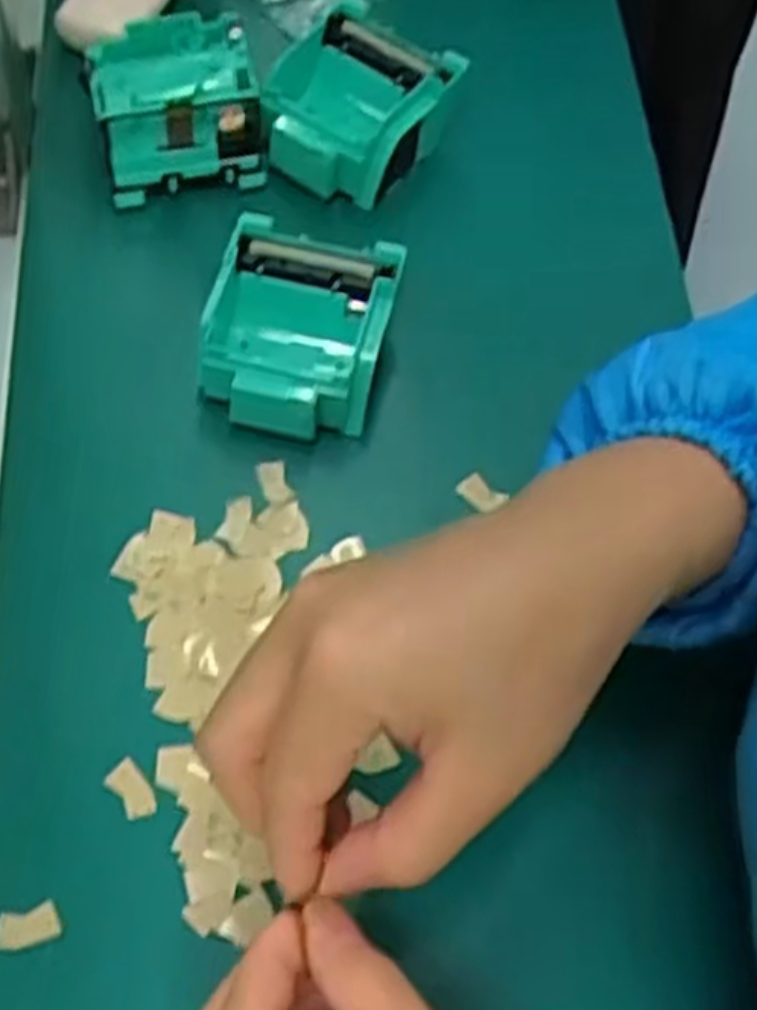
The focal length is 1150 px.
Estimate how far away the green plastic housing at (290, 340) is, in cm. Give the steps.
Edge pixels: (316, 240), (267, 433)
Physical size ≈ 8.2 cm
Apparent size = √((316 - 267)² + (433 - 240)²) = 199 px
Depth = focal length × physical size / apparent size = 1150 × 8.2 / 199 = 47.4 cm
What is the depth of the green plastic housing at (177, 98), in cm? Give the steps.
Edge pixels: (147, 19), (174, 192)
Physical size ≈ 7.8 cm
Apparent size = √((174 - 147)² + (192 - 19)²) = 175 px
Depth = focal length × physical size / apparent size = 1150 × 7.8 / 175 = 51.3 cm
